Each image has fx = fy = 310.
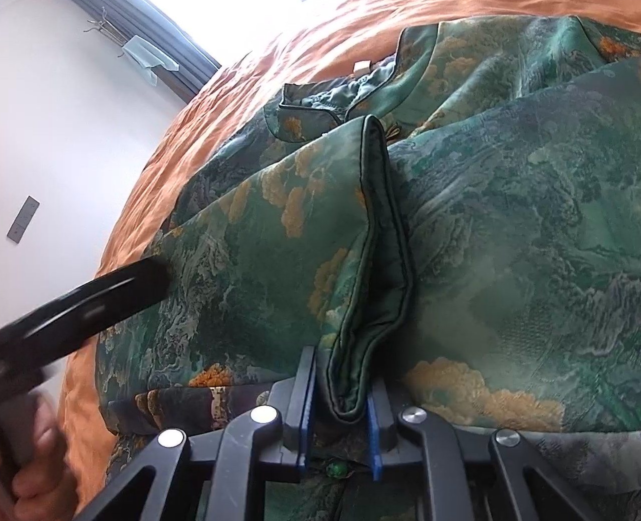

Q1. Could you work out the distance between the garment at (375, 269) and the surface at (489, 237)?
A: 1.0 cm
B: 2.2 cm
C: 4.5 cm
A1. C

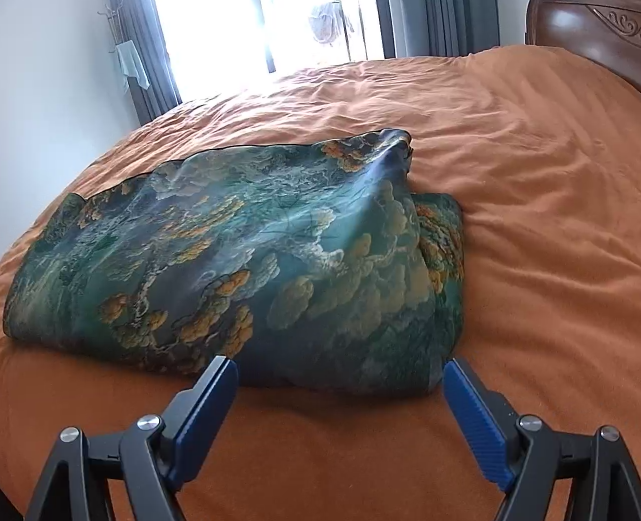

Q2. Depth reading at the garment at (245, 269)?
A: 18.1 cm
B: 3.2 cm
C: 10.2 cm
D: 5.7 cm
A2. A

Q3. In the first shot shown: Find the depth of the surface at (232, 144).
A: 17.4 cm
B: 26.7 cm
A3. B

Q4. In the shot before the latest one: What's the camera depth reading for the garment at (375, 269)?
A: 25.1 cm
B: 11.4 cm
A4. B

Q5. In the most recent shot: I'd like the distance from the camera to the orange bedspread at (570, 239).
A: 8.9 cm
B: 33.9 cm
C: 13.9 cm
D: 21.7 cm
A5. D

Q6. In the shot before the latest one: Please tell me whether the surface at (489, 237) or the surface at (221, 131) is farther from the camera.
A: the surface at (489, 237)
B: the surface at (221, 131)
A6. B

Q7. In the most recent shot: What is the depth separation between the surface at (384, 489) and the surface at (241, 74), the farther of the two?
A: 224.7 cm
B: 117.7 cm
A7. A

